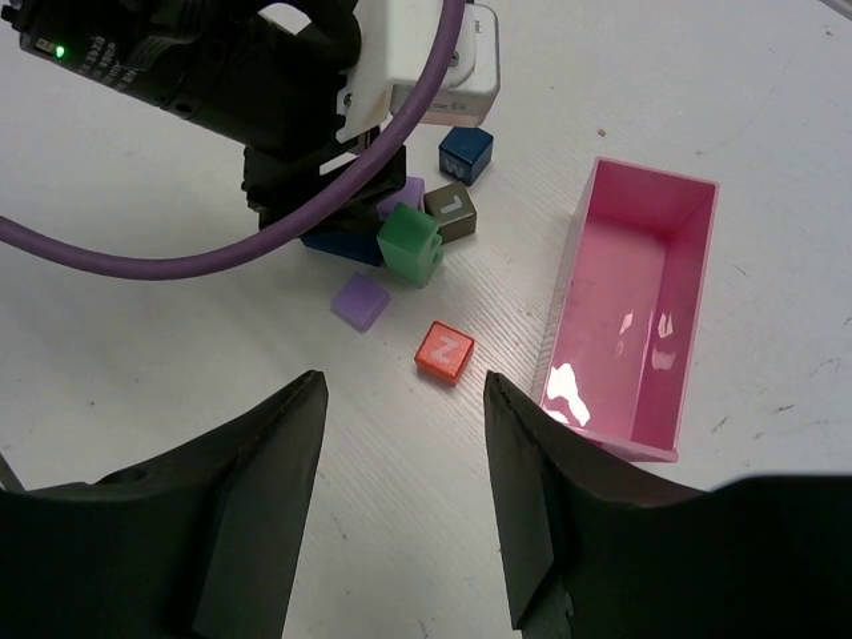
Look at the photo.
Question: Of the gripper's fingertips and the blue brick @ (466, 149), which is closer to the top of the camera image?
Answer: the blue brick @ (466, 149)

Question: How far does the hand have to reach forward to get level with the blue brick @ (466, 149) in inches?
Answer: about 9.8 inches

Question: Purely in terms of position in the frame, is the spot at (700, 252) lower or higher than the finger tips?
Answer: higher

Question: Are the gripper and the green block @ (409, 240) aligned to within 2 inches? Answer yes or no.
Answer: no

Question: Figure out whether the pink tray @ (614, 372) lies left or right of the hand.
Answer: right

